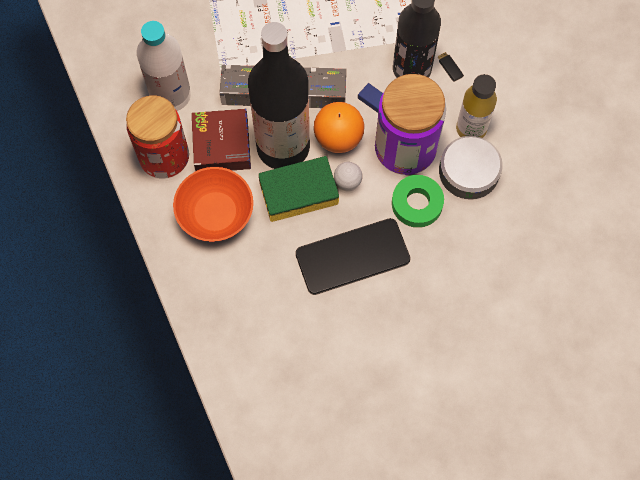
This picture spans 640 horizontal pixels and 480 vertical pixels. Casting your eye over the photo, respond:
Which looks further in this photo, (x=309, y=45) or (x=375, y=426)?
(x=309, y=45)

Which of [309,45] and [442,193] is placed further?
[309,45]

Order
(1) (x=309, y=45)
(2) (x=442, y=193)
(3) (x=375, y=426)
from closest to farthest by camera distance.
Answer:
(3) (x=375, y=426) < (2) (x=442, y=193) < (1) (x=309, y=45)

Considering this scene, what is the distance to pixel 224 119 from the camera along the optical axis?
4.787 ft

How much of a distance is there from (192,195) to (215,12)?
0.301 metres

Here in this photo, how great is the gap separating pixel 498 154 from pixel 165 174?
0.461 meters

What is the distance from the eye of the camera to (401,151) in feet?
4.554

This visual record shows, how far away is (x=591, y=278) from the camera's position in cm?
140.9

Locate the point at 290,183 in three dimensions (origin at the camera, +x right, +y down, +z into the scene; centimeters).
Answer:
(-4.0, -7.7, 142.4)

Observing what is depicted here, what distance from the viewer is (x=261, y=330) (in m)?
1.385

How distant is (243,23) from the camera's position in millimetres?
1547

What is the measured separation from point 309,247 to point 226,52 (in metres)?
0.331

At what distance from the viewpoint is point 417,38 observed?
1.392 metres

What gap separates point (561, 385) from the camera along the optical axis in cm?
135.8

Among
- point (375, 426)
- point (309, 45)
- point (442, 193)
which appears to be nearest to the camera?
point (375, 426)

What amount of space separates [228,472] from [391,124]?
1.060 meters

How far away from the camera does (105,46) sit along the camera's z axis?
5.032 feet

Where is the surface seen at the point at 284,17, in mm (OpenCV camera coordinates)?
(-53, -331, 1550)

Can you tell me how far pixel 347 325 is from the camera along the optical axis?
4.550 ft

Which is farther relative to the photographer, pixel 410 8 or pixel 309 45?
pixel 309 45

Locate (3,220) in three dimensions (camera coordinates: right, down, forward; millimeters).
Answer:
(-712, -44, 2342)

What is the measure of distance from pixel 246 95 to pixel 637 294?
1.979ft

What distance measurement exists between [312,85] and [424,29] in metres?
0.184
